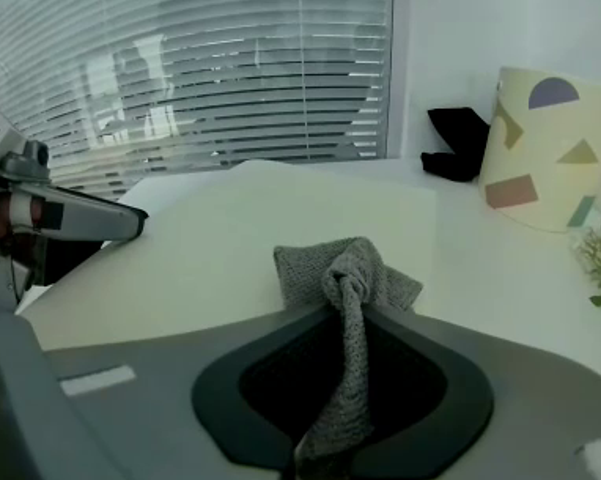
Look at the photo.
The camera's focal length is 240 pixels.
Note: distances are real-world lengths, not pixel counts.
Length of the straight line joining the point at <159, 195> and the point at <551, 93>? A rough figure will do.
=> 55 cm
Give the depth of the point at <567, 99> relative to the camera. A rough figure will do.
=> 11 cm
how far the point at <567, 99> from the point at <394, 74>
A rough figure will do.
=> 27 cm
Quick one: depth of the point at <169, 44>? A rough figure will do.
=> 33 cm
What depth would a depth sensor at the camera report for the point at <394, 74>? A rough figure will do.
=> 31 cm
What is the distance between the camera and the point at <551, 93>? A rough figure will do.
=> 12 cm
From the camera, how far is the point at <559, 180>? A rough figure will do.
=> 16 cm
